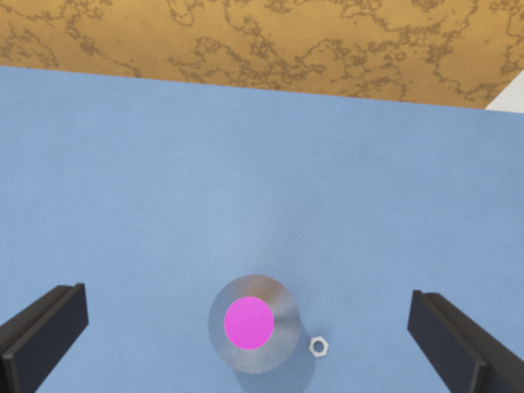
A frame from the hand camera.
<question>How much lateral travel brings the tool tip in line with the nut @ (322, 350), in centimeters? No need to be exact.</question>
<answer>right by 6 centimeters</answer>
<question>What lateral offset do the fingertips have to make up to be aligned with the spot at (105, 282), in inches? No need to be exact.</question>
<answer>left by 6 inches</answer>
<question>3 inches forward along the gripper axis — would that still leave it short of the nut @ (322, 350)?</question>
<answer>yes</answer>
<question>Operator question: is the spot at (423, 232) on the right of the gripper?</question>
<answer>yes</answer>
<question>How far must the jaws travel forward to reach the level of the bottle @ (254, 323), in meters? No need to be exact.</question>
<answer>~0.09 meters</answer>
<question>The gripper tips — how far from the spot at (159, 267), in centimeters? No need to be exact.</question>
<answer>~28 centimeters</answer>
